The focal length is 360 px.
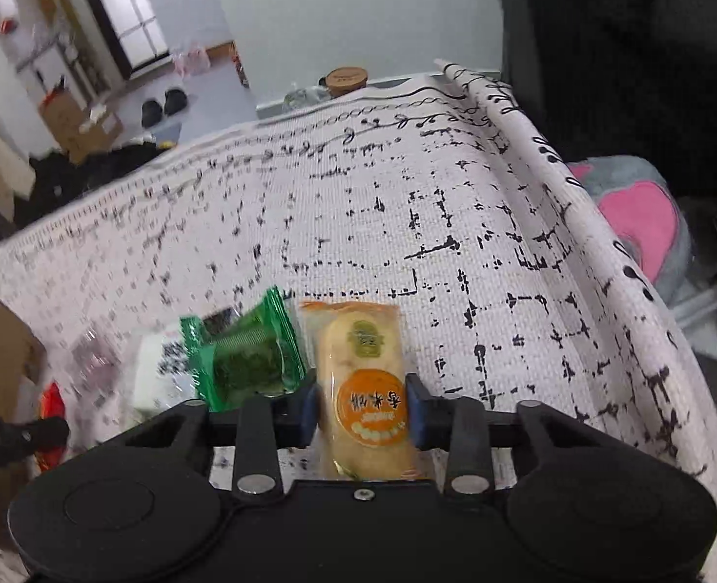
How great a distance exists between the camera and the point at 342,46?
3.240 feet

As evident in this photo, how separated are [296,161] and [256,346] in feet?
0.536

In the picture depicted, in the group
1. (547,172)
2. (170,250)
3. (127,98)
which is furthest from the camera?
(127,98)

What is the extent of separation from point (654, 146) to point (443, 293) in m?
0.151

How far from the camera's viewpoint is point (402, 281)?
0.187m

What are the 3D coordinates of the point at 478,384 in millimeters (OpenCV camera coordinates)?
(51, 40, 147)

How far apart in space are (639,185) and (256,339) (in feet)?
0.664

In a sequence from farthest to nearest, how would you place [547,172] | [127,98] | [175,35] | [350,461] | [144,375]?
[127,98] → [175,35] → [144,375] → [547,172] → [350,461]

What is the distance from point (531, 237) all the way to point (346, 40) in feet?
3.638

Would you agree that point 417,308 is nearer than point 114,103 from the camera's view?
Yes

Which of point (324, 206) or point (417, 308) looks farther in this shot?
point (324, 206)

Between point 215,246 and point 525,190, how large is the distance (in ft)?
0.681

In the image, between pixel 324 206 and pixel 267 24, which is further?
pixel 267 24

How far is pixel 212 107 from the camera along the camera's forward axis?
1372mm

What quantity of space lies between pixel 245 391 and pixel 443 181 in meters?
0.165

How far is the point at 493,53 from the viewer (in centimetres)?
99.6

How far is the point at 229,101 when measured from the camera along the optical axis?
1.365m

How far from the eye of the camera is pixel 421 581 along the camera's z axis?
0.036m

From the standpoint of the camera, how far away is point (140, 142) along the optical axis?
91.9 cm

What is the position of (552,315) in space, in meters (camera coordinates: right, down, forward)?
(0.092, 0.012, 0.156)

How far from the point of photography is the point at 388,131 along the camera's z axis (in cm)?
25.5

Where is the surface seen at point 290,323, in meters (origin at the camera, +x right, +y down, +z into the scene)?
(-0.032, 0.015, 0.171)

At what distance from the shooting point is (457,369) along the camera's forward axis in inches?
6.04
